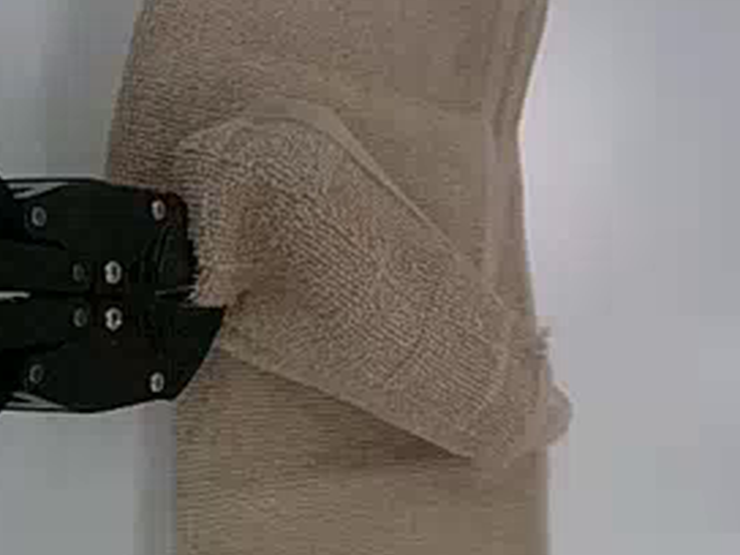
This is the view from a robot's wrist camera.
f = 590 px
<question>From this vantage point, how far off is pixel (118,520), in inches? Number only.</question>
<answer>7.6</answer>
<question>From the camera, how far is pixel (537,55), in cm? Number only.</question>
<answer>30.1</answer>
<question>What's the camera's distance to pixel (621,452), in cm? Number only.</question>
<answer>31.7</answer>
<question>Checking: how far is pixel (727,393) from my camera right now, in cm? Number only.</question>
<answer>37.8</answer>
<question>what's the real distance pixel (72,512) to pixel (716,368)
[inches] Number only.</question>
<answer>14.7</answer>
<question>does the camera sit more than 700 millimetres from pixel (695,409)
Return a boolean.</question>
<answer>false</answer>
